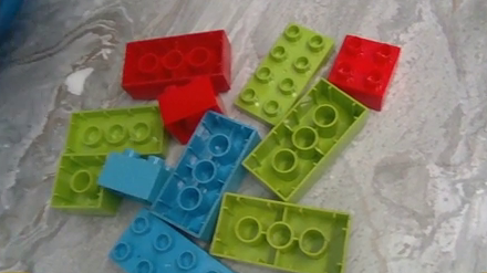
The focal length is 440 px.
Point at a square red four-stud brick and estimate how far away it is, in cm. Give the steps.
Position in the image: (364, 71)
Edge pixels: (334, 60), (390, 80)
Size in the image = √((390 - 334)² + (80 - 60)²) = 59 px
Physical size ≈ 3.2 cm
Distance from the camera = focal length × physical size / size in the image = 440 × 3.2 / 59 = 23.9 cm
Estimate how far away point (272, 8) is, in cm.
28.6
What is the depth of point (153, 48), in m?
0.267
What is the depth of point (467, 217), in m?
0.213
